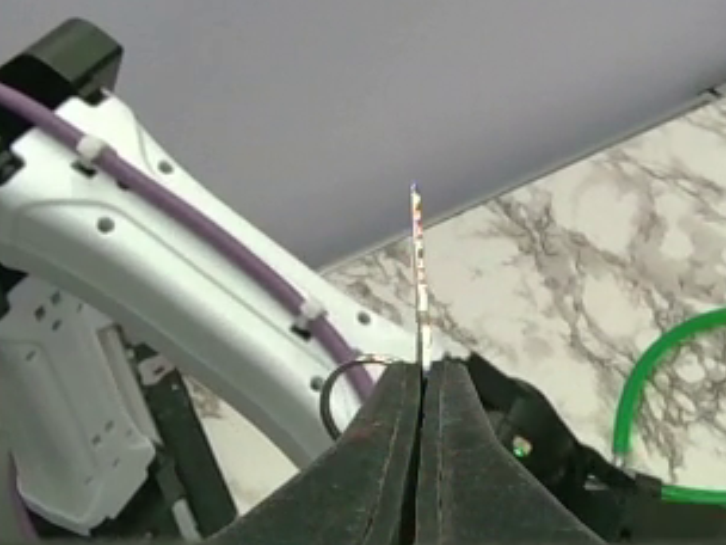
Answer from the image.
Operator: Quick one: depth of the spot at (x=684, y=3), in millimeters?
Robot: 978 mm
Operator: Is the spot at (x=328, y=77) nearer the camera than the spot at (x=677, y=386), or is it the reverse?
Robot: The spot at (x=677, y=386)
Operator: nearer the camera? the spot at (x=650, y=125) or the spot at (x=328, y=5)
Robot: The spot at (x=328, y=5)
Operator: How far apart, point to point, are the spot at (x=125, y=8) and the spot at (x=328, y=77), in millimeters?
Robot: 188 mm
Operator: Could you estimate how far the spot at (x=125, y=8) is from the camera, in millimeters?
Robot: 741 mm
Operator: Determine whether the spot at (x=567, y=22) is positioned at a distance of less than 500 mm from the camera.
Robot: Nope
